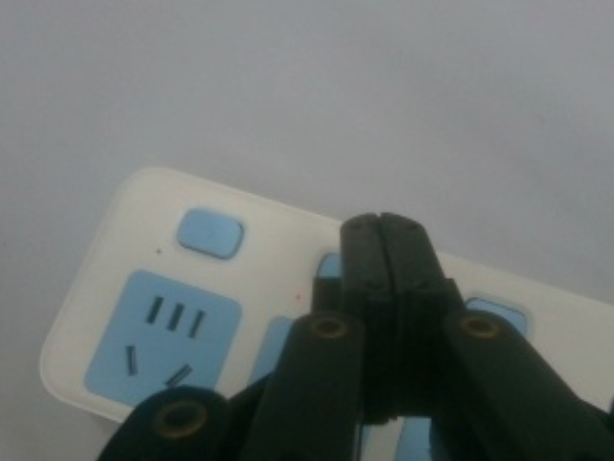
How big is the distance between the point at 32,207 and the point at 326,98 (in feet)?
0.375

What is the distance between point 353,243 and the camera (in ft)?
0.307

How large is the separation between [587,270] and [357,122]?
0.326ft

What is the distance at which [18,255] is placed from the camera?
16.7 cm

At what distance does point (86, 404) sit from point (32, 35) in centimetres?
14.9

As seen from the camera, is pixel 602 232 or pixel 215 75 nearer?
pixel 602 232

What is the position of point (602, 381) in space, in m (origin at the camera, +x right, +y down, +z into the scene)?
(0.080, 0.041, 0.121)

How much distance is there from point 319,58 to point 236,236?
0.089m

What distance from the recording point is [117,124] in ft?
0.587

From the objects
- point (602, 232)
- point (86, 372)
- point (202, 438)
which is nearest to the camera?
point (202, 438)

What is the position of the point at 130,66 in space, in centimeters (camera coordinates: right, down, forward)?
(-6.9, -6.5, 18.5)

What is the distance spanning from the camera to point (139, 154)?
6.91 inches

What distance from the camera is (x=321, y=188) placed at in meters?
0.170

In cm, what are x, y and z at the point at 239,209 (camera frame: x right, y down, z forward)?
(-2.0, -0.6, 13.8)

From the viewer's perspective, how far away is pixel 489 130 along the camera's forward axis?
0.567ft

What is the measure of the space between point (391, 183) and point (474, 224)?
0.110 ft

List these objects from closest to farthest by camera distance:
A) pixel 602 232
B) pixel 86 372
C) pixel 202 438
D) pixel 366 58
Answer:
1. pixel 202 438
2. pixel 86 372
3. pixel 602 232
4. pixel 366 58

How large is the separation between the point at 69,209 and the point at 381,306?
0.449ft

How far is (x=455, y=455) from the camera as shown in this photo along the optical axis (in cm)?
6.6

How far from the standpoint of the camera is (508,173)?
0.168 m

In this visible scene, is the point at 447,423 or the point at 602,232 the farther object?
the point at 602,232

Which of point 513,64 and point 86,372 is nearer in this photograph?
point 86,372

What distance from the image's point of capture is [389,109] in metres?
0.176
